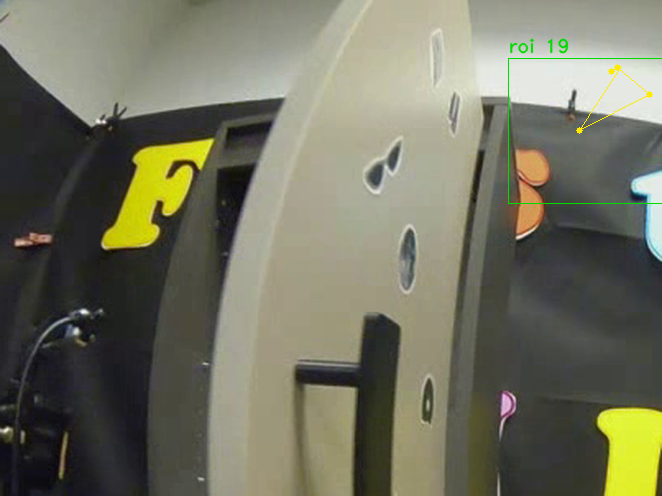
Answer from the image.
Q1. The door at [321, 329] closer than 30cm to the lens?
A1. yep

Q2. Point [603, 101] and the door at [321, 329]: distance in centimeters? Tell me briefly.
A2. ~124.1cm

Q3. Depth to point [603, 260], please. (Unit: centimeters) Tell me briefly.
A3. Looks like 95.8cm.

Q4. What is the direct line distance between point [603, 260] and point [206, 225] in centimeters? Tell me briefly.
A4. Just about 76.0cm.

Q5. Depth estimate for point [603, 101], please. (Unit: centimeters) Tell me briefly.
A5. 116.3cm or so.

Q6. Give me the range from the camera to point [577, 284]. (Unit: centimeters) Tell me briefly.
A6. Close to 95.1cm.

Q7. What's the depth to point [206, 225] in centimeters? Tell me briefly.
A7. 71.0cm, roughly.

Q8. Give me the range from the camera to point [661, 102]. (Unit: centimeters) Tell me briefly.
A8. Close to 112.7cm.

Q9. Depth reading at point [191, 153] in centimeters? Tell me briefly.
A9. Estimated at 134.4cm.

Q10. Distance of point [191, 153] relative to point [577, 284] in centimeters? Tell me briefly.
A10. Roughly 102.2cm in a straight line.

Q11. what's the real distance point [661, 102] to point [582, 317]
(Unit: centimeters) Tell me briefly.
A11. Roughly 71.3cm.

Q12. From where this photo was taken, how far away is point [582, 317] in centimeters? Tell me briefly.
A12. Maybe 92.3cm.

